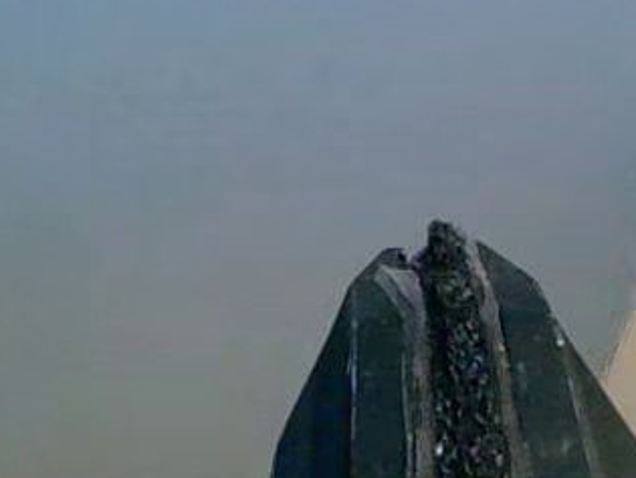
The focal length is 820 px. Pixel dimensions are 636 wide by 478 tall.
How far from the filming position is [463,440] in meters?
0.076

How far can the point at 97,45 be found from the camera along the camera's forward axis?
0.842ft

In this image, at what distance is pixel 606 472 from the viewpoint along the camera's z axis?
0.245ft

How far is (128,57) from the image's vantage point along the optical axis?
0.262 meters

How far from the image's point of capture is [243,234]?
323mm

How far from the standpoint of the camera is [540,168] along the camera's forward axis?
0.350 meters

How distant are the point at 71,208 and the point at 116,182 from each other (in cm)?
1.8

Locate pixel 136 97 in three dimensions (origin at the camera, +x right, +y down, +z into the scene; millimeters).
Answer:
(-60, -47, 272)

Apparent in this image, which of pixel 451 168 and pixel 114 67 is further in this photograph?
pixel 451 168

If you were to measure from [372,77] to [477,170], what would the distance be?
0.234ft

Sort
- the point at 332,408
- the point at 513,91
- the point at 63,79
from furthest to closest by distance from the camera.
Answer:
1. the point at 513,91
2. the point at 63,79
3. the point at 332,408

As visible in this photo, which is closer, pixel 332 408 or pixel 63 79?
pixel 332 408

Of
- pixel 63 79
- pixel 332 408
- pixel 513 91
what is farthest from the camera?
pixel 513 91

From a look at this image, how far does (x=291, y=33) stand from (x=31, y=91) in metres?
0.086

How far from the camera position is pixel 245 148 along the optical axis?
11.72 inches

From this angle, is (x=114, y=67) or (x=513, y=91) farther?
(x=513, y=91)

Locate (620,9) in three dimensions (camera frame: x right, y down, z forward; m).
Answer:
(0.118, -0.090, 0.309)

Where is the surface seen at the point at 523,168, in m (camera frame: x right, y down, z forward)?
(0.089, -0.031, 0.348)

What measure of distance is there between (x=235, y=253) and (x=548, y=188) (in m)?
0.142

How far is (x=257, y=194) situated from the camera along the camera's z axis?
313 millimetres

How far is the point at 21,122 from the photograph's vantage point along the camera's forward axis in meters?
0.266

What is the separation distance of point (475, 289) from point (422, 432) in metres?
0.020
